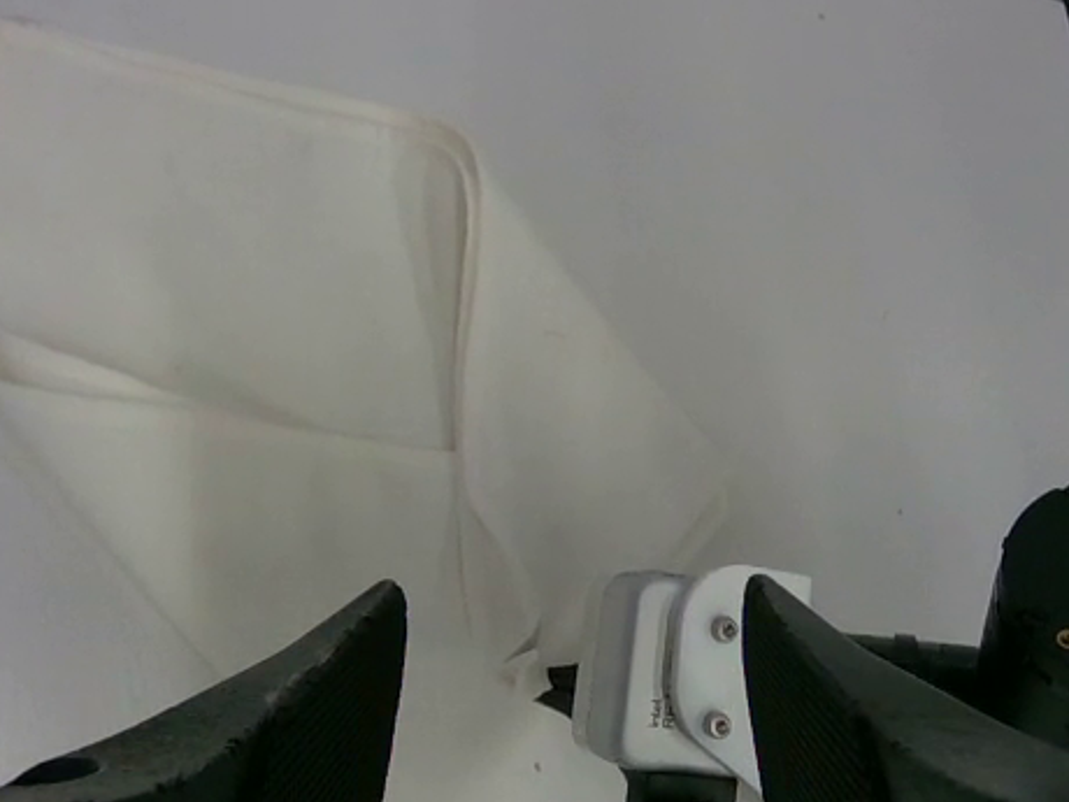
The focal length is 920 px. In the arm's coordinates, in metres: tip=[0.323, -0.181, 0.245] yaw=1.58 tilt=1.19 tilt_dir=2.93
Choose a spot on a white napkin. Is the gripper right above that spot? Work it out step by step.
White napkin: pixel (291, 352)
Where the gripper would land: (276, 665)
Gap right in the image ≈ -0.005 m
Gap up in the image ≈ 0.125 m
Image right, in the arm's axes = (cos(yaw), sin(yaw)) = (cos(1.58), sin(1.58)) = (-0.009, 1.000)
Image up, in the arm's axes = (-sin(yaw), cos(yaw)) = (-1.000, -0.009)
Move = gap right · image right + gap up · image up = -0.005 · (-0.009, 1.000) + 0.125 · (-1.000, -0.009) = (-0.125, -0.006) m
Target = tip + move = (0.323, -0.181) + (-0.125, -0.006) = (0.198, -0.187) m
Distance to move = √((-0.125)² + (-0.006)²) = 0.125 m
Lined up (within 0.02 m)? 0.125 ≥ 0.02, so no
